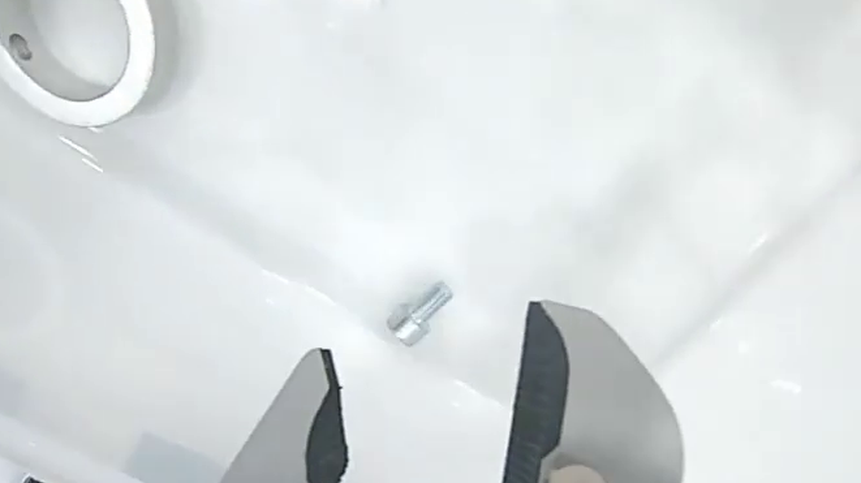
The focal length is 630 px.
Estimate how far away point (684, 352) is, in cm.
21.4
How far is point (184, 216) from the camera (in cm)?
19.8
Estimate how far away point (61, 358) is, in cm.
23.2
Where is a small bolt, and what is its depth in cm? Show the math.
Pixel: (418, 315)
Opposite edges: (395, 338), (447, 286)
Apparent size = √((447 - 395)² + (338 - 286)²) = 74 px
Actual size ≈ 2.6 cm
Distance from the camera = focal length · actual size / apparent size = 630 · 2.6 / 74 = 22.1 cm
